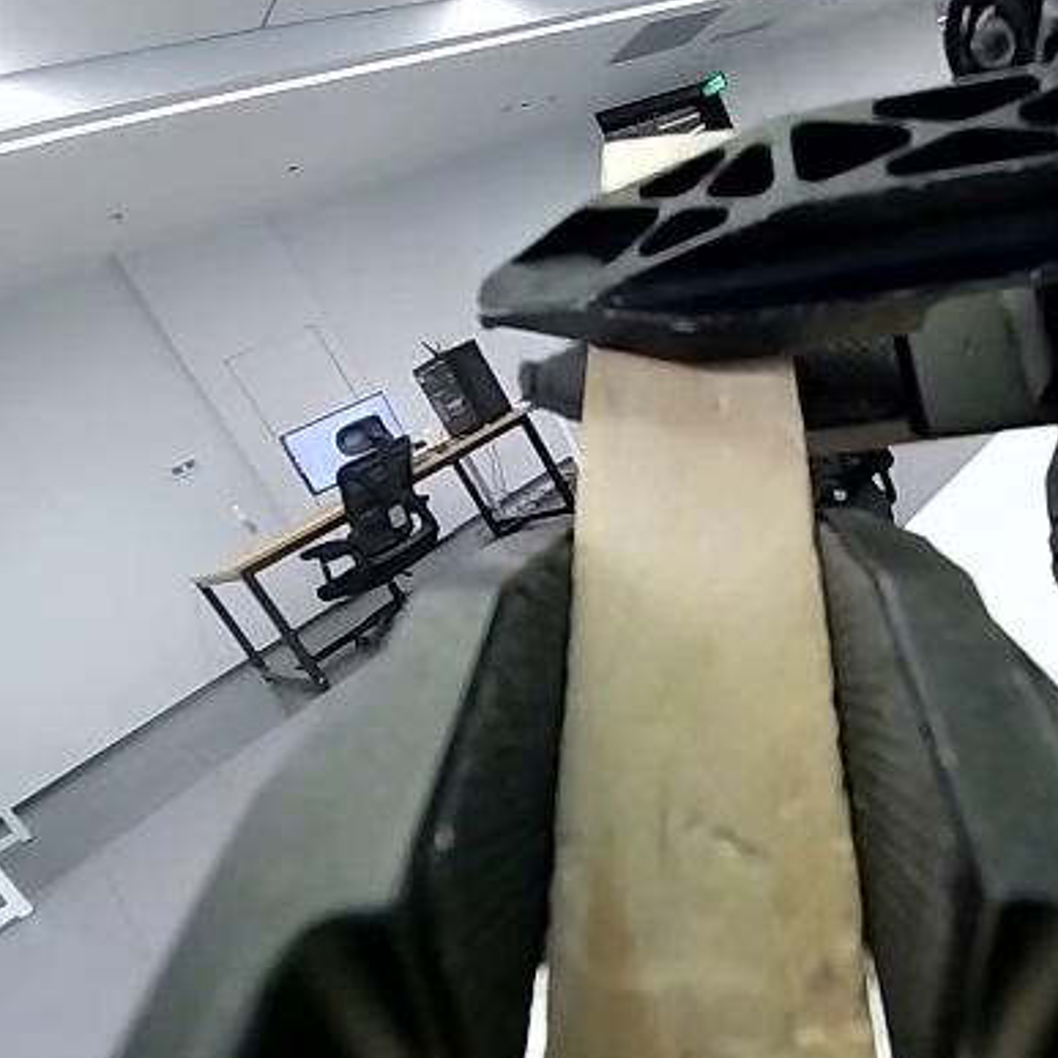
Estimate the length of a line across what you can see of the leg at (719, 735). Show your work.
Real size ≈ 2.6 cm
Edges: (564, 735), (837, 735)
Size in pixels = 837 - 564 = 273 px
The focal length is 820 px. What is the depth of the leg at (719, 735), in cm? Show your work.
Depth = focal length × real size / size in pixels = 820 × 2.6 / 273 = 7.8 cm
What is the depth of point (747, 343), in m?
0.096
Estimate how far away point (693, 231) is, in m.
0.099
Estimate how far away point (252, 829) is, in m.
0.057
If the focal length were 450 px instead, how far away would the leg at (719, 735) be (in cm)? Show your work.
Depth = focal length × real size / size in pixels = 450 × 2.6 / 273 = 4.3 cm
